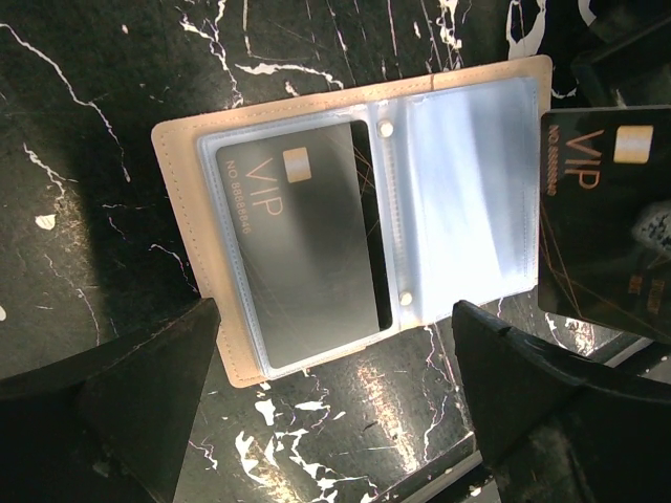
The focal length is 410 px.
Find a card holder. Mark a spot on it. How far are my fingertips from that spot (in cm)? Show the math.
Where the fingertips would meet: at (331, 308), depth: about 14.9 cm
Card holder: at (455, 162), depth: about 16.3 cm
Forward = object depth - fingertip depth = 16.3 - 14.9 = 1.4 cm
Right of the fingertips: about 4.9 cm
Down from the fingertips: about -5.6 cm
Distance = sqrt(forward^2 + right^2 + down^2) = sqrt(1.4^2 + 4.9^2 + (-5.6)^2) = 7.6 cm
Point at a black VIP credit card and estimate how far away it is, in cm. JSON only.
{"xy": [604, 272], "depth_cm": 14.5}
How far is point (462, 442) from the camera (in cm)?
22.9
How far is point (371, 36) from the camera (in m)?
0.145
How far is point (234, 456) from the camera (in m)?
0.178
